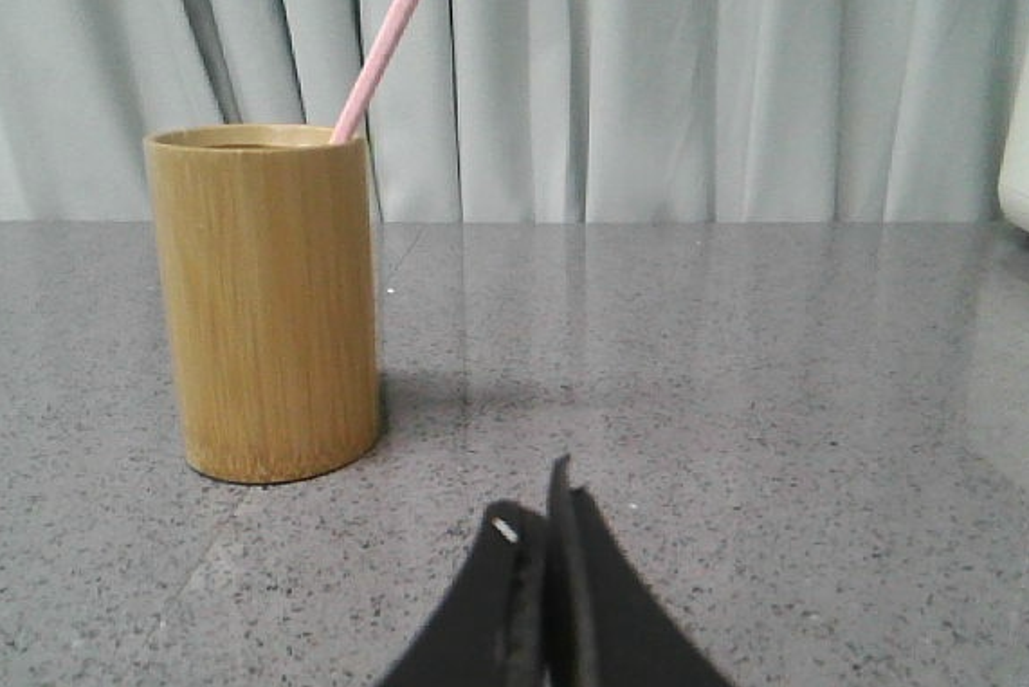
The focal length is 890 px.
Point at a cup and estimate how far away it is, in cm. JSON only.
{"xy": [262, 206], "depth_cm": 31.4}
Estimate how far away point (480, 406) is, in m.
0.417
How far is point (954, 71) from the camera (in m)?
0.712
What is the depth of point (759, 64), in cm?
71.3
